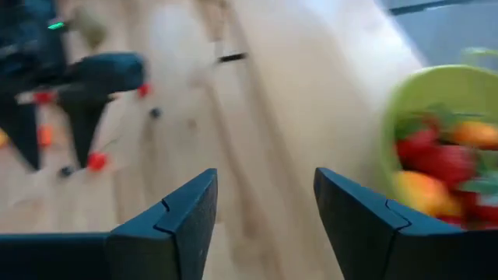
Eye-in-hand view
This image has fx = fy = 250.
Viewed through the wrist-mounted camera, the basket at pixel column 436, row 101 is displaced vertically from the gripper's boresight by 11 millimeters up.
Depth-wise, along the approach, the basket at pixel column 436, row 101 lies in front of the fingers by 113 millimeters.
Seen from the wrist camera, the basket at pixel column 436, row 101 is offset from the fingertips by 148 millimeters right.
